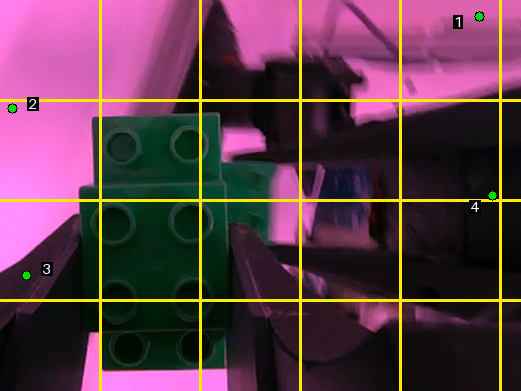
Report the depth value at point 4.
8.8 inches

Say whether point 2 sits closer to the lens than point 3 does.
no

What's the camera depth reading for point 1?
31.2 inches

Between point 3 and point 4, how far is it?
6.9 inches

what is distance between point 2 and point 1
26.0 inches

